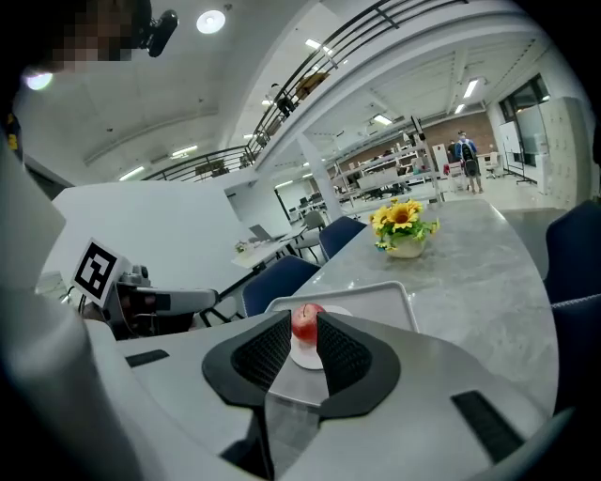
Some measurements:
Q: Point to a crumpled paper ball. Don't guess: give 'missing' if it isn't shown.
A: missing
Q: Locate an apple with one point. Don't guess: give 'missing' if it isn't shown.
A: column 306, row 323
